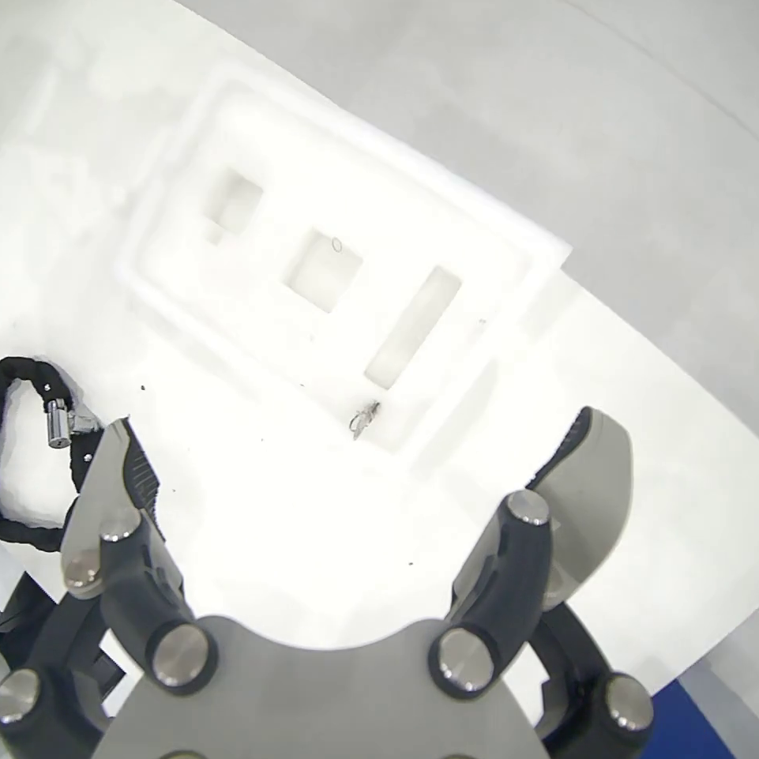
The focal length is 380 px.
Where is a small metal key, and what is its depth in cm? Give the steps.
Pixel: (364, 417)
Opposite edges: (351, 432), (377, 401)
Size in pixels = √((377 - 351)² + (432 - 401)²) = 40 px
Real size ≈ 3.1 cm
Depth = focal length × real size / size in pixels = 380 × 3.1 / 40 = 29.4 cm
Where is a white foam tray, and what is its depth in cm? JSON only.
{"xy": [477, 203], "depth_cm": 24.9}
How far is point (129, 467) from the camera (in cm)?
10.1
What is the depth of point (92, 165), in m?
0.354
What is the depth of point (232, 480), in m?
0.361
